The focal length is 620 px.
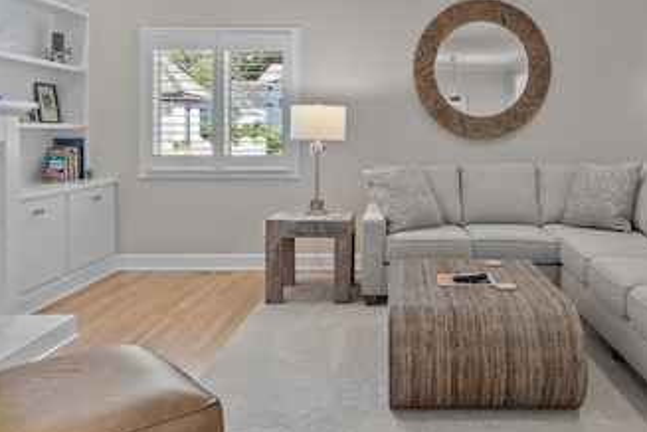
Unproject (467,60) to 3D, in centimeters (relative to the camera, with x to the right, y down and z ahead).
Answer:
(123, -132, 506)

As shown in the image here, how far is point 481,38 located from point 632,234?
6.68 ft

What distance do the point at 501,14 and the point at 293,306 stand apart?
114 inches

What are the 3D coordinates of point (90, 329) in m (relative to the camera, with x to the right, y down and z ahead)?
(-1.37, 0.66, 4.08)

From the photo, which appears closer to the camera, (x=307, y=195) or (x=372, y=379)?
(x=372, y=379)

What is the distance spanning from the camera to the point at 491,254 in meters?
4.11

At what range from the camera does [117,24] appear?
535 cm

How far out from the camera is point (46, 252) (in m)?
4.58

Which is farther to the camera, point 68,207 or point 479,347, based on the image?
point 68,207

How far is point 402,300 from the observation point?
281 cm

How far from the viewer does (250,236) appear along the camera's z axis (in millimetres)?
5521

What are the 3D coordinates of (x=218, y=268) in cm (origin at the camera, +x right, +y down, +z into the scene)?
(-86, 42, 554)

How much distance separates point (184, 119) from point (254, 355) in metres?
2.59

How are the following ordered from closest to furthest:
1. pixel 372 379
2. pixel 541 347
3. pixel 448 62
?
pixel 541 347 < pixel 372 379 < pixel 448 62

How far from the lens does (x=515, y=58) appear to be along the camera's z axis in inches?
197

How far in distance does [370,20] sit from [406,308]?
3157 mm

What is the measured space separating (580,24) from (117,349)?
14.4ft

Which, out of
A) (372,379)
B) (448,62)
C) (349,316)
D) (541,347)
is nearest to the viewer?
(541,347)

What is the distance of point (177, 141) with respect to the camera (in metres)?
5.44

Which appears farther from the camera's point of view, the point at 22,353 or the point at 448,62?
the point at 448,62

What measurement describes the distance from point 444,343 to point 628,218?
2.49m

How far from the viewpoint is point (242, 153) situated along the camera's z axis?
5394mm

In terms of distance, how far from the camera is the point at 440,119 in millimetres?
5132
